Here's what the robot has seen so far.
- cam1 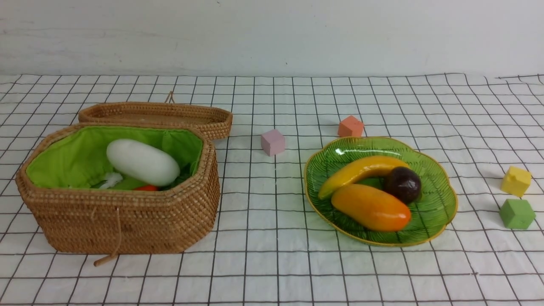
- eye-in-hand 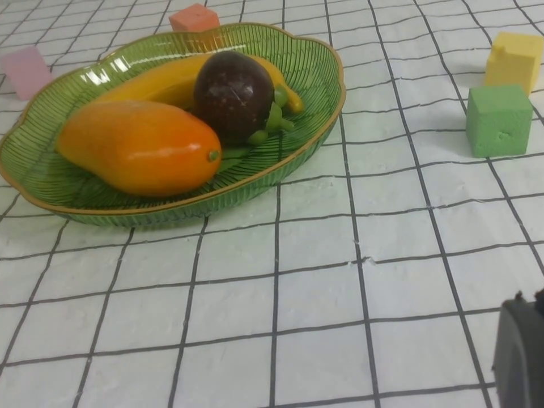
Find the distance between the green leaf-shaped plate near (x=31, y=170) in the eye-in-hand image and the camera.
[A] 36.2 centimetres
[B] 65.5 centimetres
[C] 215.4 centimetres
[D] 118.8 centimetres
A
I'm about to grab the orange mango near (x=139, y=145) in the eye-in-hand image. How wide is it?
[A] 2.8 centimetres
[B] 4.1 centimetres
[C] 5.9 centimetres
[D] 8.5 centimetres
C
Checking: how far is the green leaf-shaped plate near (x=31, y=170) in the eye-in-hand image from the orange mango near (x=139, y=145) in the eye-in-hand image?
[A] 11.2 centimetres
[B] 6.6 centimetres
A
